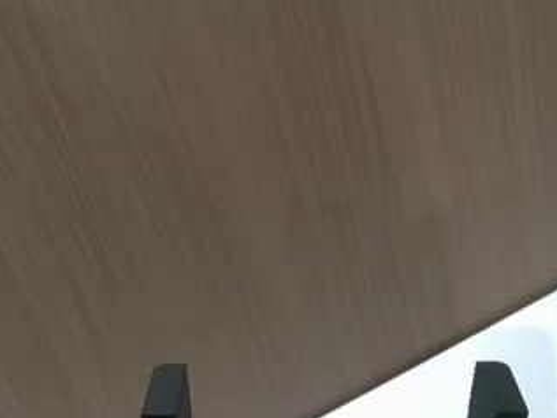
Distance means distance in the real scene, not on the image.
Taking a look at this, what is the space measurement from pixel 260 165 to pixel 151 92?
0.255 feet

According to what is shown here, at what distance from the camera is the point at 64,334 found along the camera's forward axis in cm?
39.4

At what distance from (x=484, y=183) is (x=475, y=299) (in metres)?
0.090

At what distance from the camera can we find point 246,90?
39.9 cm

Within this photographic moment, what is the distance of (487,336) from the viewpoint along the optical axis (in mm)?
503

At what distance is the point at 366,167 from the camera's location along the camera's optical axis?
0.444 m

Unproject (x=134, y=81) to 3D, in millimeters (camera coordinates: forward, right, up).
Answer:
(373, -76, 67)

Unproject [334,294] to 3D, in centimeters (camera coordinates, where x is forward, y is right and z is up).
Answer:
(46.0, 3.8, -5.7)

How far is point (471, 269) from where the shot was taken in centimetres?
50.2

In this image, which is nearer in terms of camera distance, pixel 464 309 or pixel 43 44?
pixel 43 44

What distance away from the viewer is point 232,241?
42.0 cm

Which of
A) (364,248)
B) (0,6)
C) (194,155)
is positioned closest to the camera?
(0,6)

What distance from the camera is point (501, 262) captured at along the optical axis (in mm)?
512

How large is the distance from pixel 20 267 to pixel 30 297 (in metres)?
0.018

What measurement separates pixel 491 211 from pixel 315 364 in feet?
0.550

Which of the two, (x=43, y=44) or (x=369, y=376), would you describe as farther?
(x=369, y=376)

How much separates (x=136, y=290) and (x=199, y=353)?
61 millimetres

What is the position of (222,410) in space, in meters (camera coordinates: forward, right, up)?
(0.448, -0.036, -0.132)

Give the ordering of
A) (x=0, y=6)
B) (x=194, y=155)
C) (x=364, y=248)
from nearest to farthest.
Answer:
(x=0, y=6), (x=194, y=155), (x=364, y=248)

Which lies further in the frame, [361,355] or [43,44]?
[361,355]

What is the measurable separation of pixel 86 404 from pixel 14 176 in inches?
5.67

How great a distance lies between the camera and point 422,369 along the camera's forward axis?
0.491 metres

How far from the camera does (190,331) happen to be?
1.394 feet
